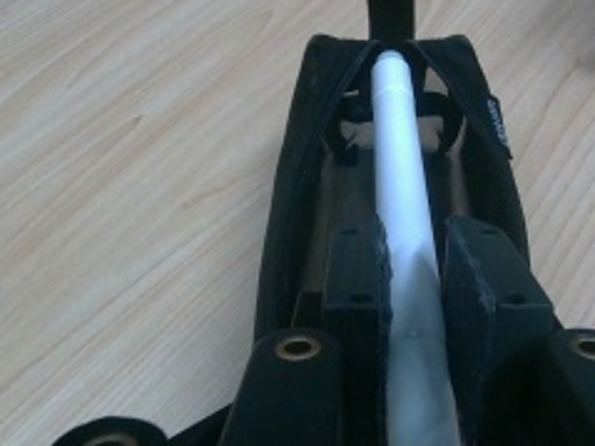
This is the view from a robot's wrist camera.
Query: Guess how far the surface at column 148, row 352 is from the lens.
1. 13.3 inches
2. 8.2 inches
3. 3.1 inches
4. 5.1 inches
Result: 2
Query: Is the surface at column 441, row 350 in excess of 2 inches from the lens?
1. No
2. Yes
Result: 2
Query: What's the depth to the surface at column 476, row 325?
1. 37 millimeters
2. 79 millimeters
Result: 2
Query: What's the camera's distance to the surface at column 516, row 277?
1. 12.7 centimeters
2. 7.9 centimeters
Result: 2
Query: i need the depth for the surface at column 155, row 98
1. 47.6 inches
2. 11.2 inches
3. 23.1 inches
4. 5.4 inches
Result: 2
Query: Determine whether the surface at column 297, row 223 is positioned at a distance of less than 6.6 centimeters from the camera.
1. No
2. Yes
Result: 1
